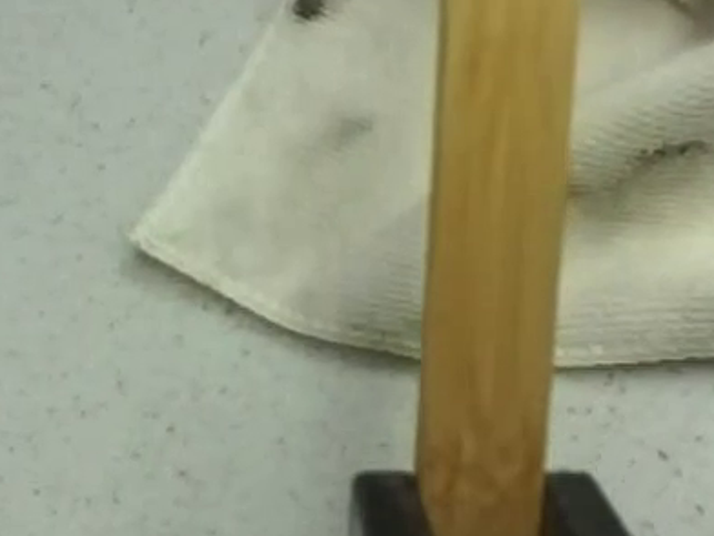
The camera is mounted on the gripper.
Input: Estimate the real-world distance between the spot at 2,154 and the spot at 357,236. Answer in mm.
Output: 119 mm.
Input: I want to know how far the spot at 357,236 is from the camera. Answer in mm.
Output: 329 mm.
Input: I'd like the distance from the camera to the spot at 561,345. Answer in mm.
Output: 303 mm.
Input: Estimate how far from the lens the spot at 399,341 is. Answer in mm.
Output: 315 mm.
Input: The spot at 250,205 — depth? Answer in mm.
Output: 344 mm.
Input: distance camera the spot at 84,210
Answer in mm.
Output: 367 mm.
